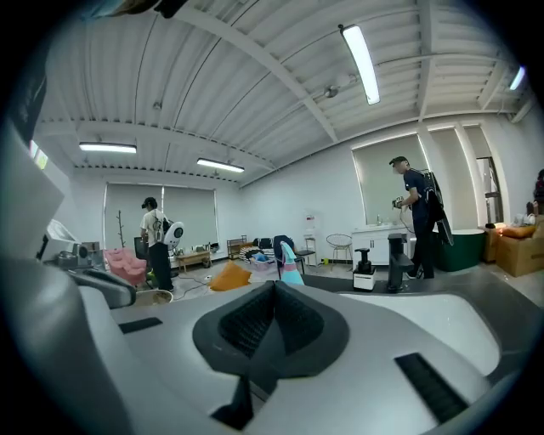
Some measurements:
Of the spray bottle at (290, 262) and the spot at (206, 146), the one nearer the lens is the spray bottle at (290, 262).
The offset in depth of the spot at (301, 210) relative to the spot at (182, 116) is 6.1 feet.
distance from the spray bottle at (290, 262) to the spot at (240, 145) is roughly 10.1 feet
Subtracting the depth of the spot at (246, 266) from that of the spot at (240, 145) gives -2.2 feet.
